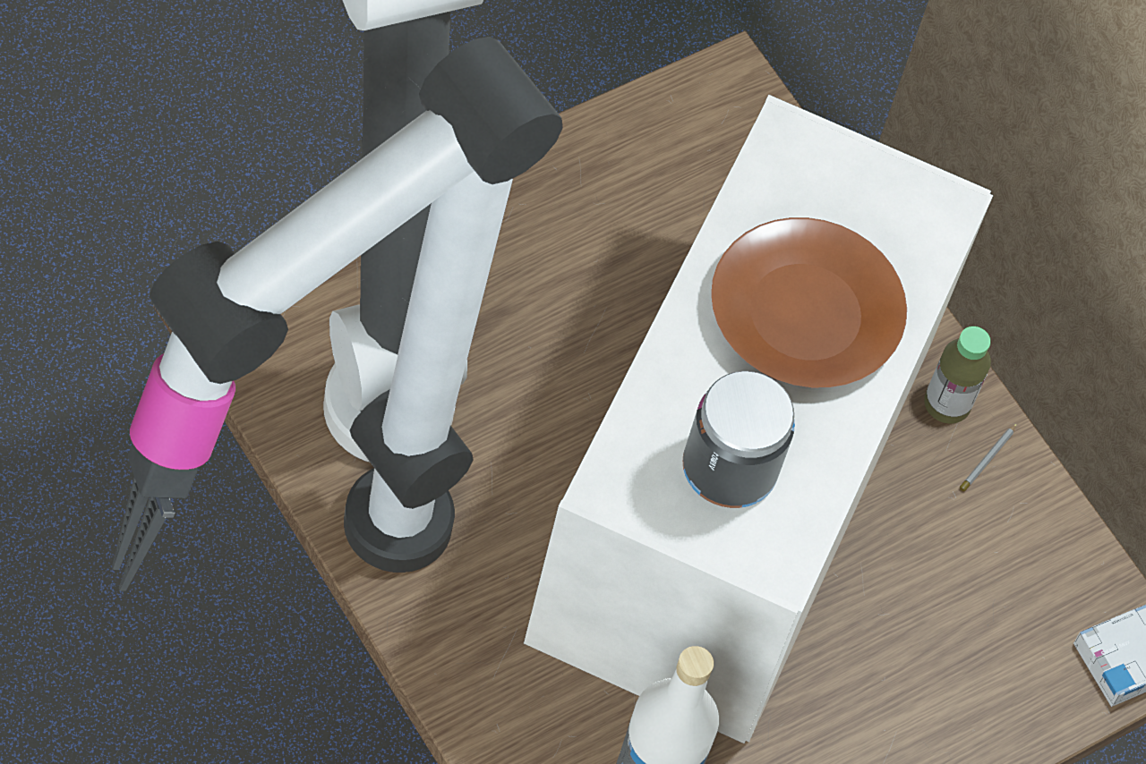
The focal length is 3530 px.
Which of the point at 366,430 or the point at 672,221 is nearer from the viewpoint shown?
the point at 366,430

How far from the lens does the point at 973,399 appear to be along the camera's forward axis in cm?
350.8

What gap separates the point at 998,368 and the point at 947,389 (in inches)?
28.05

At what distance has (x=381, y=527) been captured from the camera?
3.356 m

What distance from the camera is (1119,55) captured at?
366.4cm

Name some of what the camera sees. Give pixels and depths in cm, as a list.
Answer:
- bottle (674,717): 309.1 cm
- plate (808,302): 325.0 cm

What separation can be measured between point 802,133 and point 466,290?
0.499 metres

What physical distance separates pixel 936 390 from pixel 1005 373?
2.261 ft

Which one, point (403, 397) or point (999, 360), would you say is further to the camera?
point (999, 360)

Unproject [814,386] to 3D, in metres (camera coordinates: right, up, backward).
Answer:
(0.217, -0.004, -3.184)

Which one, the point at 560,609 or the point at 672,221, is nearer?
the point at 560,609

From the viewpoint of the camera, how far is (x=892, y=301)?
3.245m

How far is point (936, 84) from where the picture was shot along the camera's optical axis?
4031mm

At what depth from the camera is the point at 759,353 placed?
3206 mm

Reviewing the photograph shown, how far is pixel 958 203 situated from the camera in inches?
131.08

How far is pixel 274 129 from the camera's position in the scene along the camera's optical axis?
4.388m

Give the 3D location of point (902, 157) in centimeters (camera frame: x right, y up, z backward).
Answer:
(31.3, 21.3, -334.8)

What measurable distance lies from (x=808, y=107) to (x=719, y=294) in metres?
1.318
